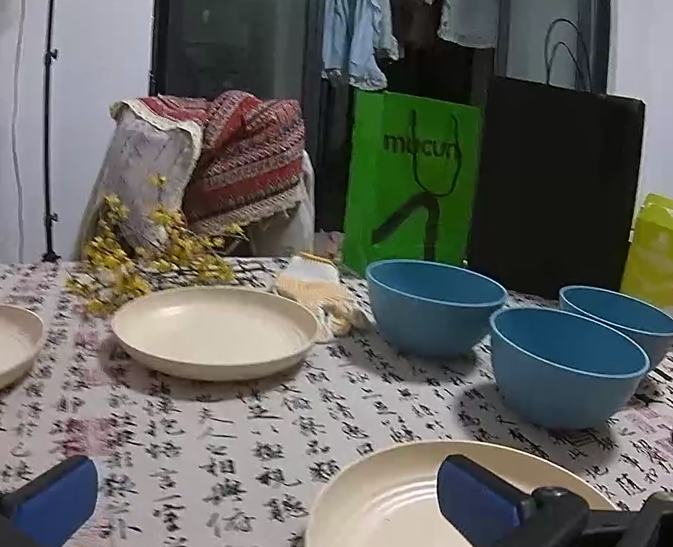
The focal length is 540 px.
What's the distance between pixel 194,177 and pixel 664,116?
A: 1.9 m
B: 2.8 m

B: 2.8 m

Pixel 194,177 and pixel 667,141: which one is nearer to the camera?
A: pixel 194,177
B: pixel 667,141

A: pixel 194,177

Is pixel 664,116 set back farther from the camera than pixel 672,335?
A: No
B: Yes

B: Yes

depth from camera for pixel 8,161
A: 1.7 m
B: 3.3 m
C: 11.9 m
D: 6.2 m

A: 1.7 m

